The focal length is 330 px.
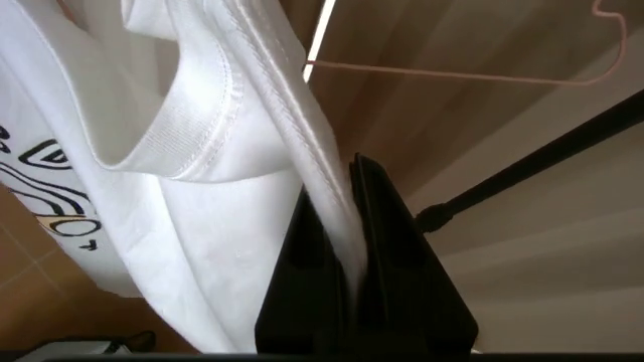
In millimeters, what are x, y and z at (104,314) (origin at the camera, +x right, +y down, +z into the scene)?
(-620, 375, 916)

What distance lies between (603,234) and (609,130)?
1.592 ft

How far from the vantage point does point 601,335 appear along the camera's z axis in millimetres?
750

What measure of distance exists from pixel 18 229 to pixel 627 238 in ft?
4.837

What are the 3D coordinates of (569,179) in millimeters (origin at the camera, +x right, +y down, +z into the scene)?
(456, -7, 584)

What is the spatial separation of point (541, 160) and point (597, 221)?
431 mm

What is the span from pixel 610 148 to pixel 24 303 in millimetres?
1380

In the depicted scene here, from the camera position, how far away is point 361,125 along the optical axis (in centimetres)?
85.6

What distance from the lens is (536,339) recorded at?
91.5 centimetres

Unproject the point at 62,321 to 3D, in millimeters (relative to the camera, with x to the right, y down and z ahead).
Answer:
(-711, 381, 881)

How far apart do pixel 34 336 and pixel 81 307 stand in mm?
119

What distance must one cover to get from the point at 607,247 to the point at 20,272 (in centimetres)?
142.5

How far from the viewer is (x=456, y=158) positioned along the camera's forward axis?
71.8cm

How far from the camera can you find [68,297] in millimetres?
903

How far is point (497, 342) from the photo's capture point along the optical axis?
1.059 metres

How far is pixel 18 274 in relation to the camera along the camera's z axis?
891mm

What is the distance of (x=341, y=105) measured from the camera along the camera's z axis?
0.855 metres

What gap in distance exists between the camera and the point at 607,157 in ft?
1.710
